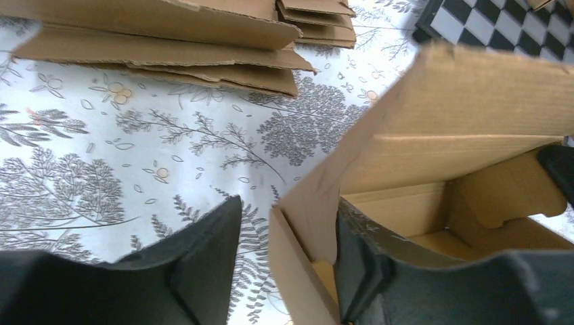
Input: Compute the distance along the gripper's forward axis from the finger tips to the floral-patterned table cover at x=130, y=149. Round it.
Output: Looks like 6 centimetres.
Input: Side offset from my fingertips to the carton at x=431, y=166? Round it.
Output: Estimate: 9 centimetres right.
Input: Checking: how far is the cardboard at x=237, y=23 from my camera right now? Round it.
Output: It's about 17 centimetres away.
